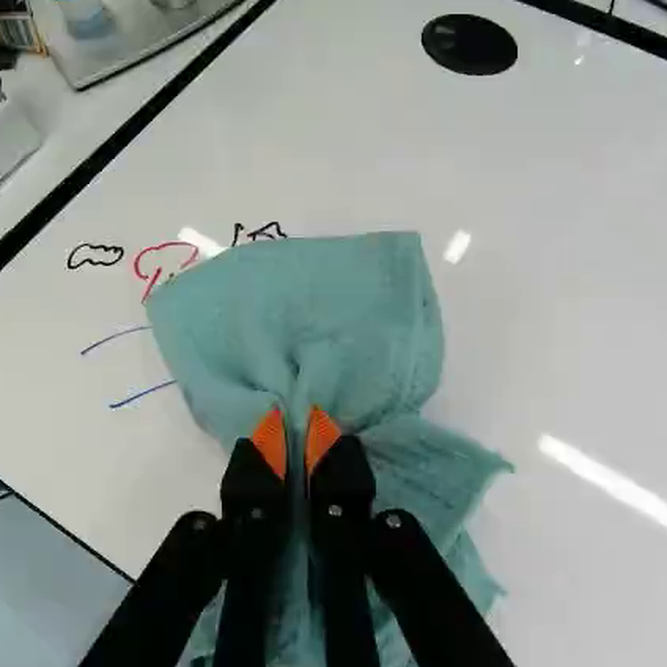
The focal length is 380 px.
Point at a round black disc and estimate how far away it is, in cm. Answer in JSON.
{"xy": [469, 44], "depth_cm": 34.4}
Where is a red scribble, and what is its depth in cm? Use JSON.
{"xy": [143, 252], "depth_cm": 26.6}
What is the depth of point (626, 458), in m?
0.219
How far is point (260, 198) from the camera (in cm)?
28.3
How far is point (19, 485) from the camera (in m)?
0.213
